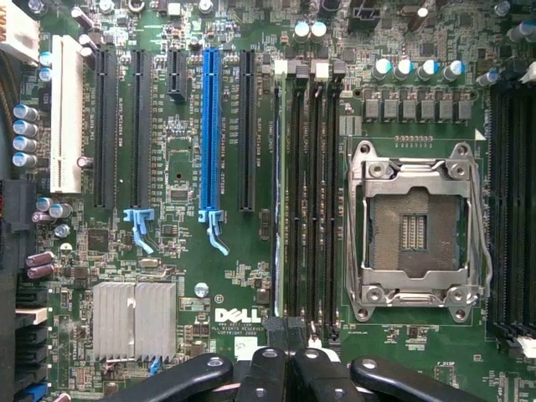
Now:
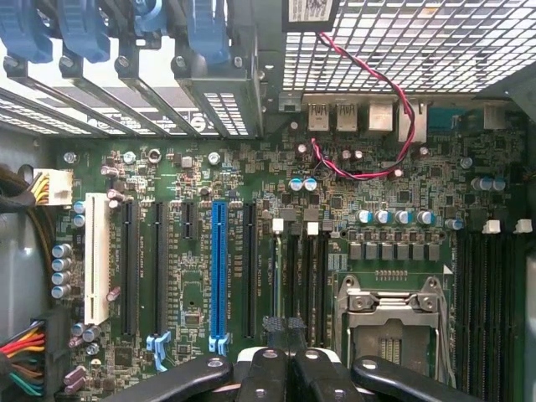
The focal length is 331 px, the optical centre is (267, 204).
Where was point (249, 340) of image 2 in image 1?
[247, 216]
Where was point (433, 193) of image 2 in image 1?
[462, 46]
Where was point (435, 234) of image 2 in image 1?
[465, 93]
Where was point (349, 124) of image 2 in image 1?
out of view
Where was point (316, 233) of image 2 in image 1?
[326, 76]
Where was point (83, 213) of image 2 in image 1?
[50, 66]
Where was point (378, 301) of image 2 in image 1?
[400, 168]
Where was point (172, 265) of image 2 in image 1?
[156, 130]
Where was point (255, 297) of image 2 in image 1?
[254, 167]
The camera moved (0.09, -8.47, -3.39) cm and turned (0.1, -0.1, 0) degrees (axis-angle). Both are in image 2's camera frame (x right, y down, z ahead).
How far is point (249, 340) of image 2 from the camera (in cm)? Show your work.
Same point in image 1: (247, 216)
Lens distortion: small
Without the rotation = (247, 216) rotated by (-0.1, 0.1, 0) degrees = (248, 217)
Parallax in y = 217 - 340 = -123 px
Pixels from centre = 217 - 204 = 13 px
Depth = (focal length × move down - pixels from centre × move ahead) / parallax = (331 × (-8.47) - 13 × (-3.39)) / (-123) = (-2803.57 - (-44.07)) / (-123) = -2759.5 / (-123) = 22.4 cm
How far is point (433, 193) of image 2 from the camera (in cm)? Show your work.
Same point in image 1: (462, 46)
Lens distortion: small
Without the rotation = (462, 46) rotated by (-0.1, 0.1, 0) degrees = (463, 47)
Parallax in y = 47 - 193 = -146 px
Pixels from centre = 47 - 204 = -157 px
Depth = (focal length × move down - pixels from centre × move ahead) / parallax = (331 × (-8.47) - (-157) × (-3.39)) / (-146) = (-2803.57 - 532.23) / (-146) = -3335.8 / (-146) = 22.8 cm
